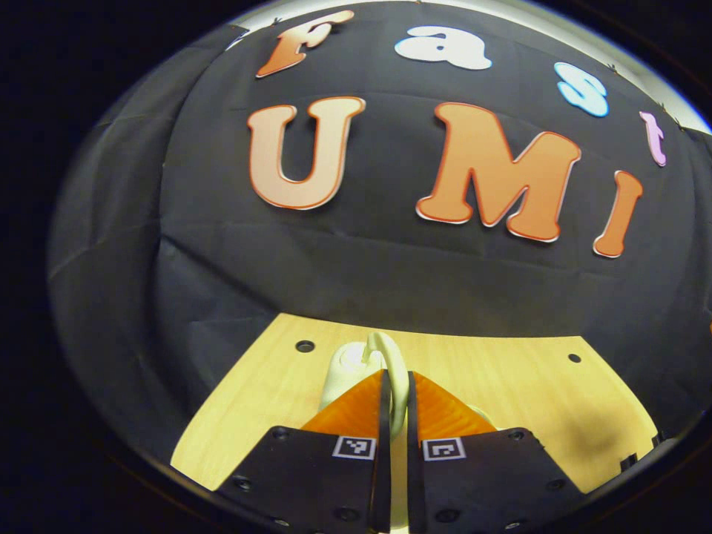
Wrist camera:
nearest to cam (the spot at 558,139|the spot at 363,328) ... The spot at 558,139
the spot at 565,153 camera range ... 0.326 m
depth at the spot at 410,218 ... 0.524 m
